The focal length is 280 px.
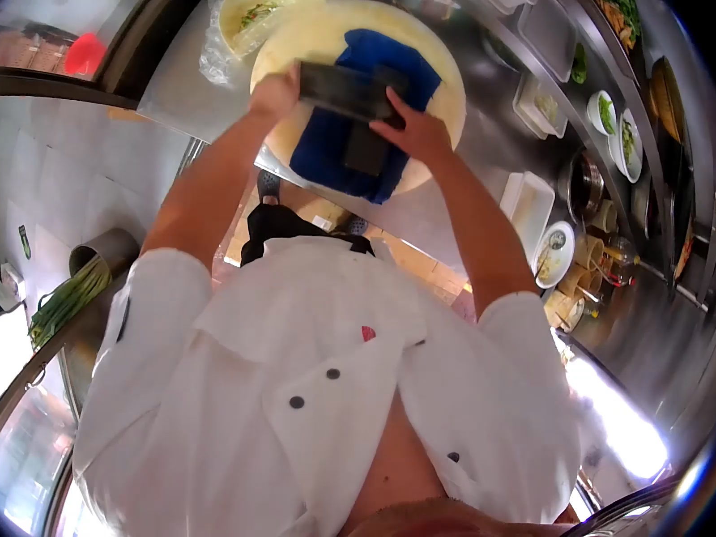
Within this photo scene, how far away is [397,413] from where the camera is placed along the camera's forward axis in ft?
0.63

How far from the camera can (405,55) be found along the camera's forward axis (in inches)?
17.58

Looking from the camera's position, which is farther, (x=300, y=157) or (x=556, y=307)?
(x=556, y=307)

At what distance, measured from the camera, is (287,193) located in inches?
51.57

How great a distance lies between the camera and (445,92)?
503 millimetres

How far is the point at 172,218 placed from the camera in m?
0.24

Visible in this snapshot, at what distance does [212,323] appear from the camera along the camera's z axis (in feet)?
0.66

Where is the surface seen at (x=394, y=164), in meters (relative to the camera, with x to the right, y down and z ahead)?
(0.078, -0.213, 0.532)

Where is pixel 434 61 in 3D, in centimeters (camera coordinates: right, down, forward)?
(18.9, -46.3, 47.4)

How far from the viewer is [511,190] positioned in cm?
64.8

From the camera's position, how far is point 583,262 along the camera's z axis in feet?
2.70

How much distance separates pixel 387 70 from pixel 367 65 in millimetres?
42

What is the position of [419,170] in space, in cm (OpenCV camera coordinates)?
(13.5, -21.0, 55.7)

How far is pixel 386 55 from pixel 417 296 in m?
0.48

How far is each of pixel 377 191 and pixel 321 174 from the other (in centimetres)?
12.1

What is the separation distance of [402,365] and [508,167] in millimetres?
829

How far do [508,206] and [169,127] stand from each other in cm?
88.7

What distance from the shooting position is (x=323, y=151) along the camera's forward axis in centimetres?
52.1

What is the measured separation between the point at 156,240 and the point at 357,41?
0.52 m
